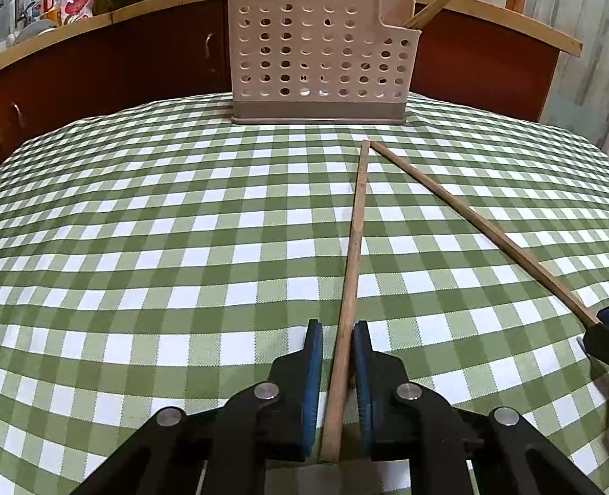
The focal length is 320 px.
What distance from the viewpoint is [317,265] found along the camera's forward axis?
0.159m

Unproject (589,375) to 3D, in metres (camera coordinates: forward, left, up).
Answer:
(0.102, -0.144, -0.066)

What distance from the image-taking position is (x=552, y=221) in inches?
7.61

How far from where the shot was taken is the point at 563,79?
0.955 meters

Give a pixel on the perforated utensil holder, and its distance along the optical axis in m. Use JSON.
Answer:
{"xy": [318, 51], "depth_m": 0.247}

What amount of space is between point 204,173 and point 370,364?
0.191m

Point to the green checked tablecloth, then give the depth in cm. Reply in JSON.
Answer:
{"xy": [131, 241], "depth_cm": 17.3}

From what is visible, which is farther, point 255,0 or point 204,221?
point 255,0

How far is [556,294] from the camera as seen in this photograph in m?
0.139

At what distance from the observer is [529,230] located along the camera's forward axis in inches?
7.23

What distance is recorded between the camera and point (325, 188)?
8.34 inches

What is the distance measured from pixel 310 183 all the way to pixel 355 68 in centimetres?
13.8

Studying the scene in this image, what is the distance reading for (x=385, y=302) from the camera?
14.1 cm

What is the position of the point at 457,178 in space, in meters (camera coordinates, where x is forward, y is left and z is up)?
(0.230, -0.123, 0.057)

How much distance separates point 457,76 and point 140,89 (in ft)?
2.618

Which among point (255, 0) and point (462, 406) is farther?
point (255, 0)

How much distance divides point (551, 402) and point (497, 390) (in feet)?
0.106

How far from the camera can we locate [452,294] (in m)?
0.144
